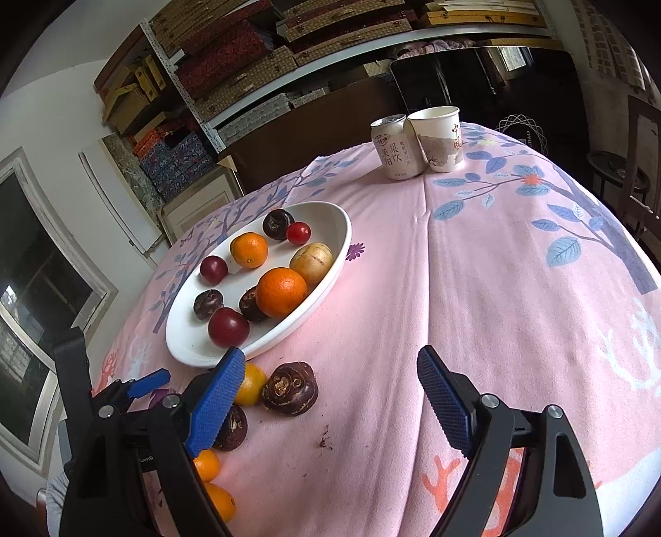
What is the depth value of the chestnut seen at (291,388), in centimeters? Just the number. 16.3
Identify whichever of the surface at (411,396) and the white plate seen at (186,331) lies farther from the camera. white plate seen at (186,331)
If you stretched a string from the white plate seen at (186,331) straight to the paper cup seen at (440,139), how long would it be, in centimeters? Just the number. 40.2
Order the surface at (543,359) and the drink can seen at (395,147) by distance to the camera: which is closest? surface at (543,359)
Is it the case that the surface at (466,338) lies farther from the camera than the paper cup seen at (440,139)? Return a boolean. False
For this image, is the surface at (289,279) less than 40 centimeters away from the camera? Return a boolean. True
